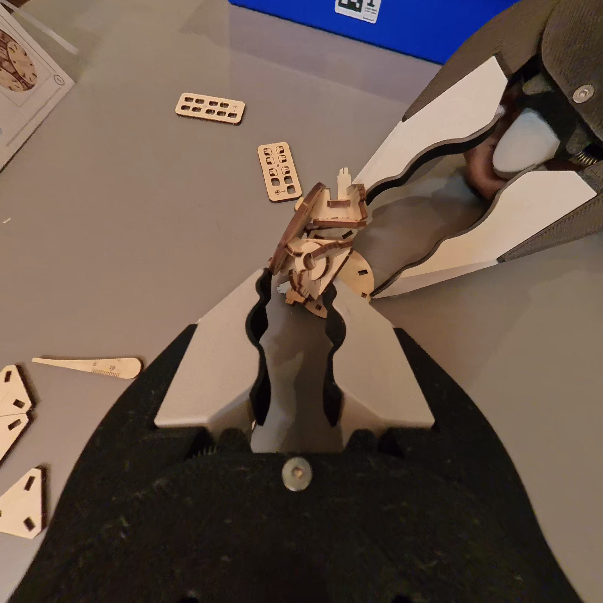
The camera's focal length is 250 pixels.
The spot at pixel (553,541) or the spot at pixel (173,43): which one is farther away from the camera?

the spot at pixel (173,43)

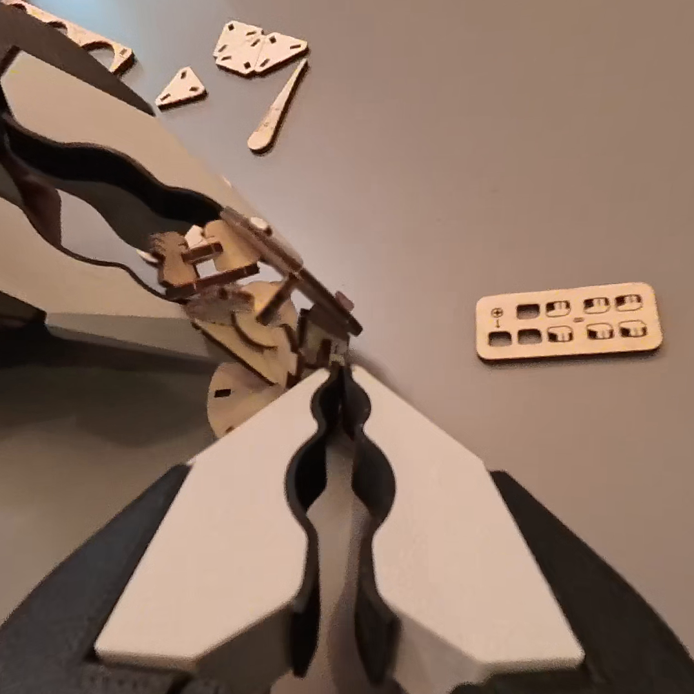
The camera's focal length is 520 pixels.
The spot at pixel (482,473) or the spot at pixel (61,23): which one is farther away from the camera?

the spot at pixel (61,23)

